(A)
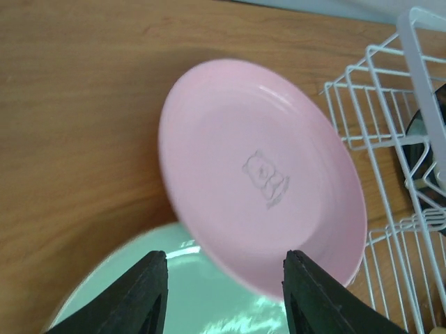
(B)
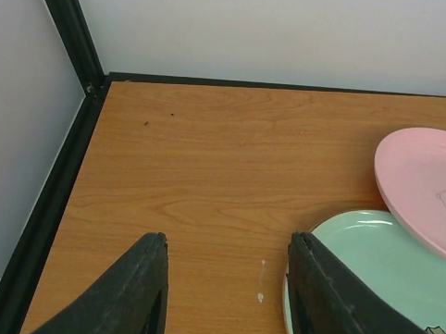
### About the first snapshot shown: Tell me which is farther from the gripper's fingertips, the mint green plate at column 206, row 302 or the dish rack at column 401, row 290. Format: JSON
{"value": "dish rack"}

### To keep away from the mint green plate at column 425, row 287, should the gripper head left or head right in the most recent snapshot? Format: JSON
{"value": "left"}

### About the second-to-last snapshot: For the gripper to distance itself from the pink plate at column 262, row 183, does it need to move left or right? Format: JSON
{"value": "left"}

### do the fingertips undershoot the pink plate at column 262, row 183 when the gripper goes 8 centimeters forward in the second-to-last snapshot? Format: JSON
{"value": true}

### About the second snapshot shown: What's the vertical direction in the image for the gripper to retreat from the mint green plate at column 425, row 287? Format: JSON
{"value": "up"}

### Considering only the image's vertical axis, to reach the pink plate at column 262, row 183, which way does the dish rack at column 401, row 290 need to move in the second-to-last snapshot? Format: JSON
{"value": "up"}

